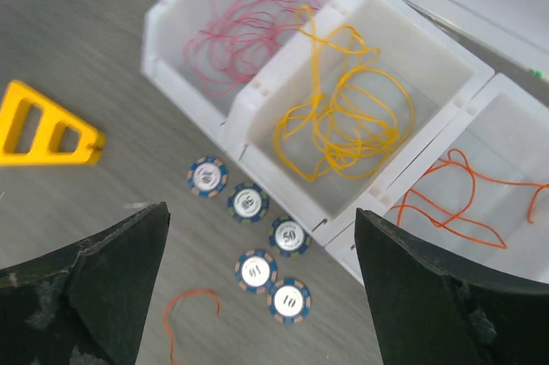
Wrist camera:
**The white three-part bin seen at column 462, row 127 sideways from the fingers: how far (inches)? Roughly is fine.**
6 inches to the right.

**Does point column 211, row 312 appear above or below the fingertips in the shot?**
Below.

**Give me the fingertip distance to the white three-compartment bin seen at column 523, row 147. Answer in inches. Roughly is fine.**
Roughly 10 inches.

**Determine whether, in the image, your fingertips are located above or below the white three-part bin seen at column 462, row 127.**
Below.

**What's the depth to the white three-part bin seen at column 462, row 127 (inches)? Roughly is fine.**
Roughly 10 inches.

